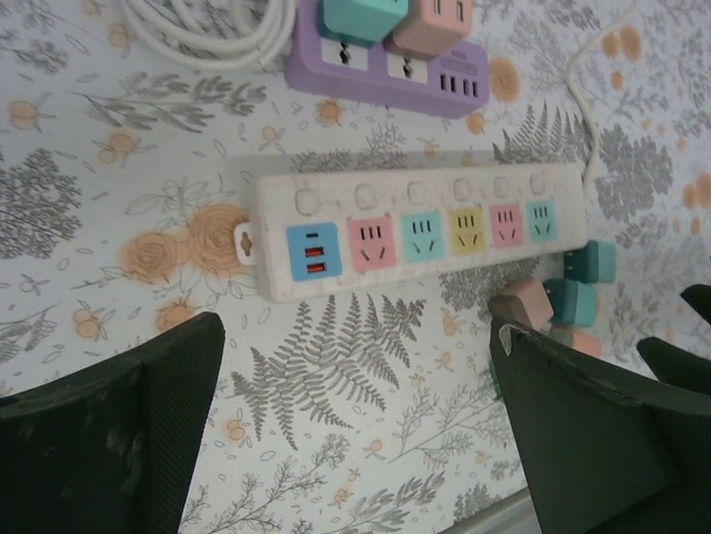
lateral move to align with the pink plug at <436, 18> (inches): right: 1.9
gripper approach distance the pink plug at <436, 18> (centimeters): 20.3
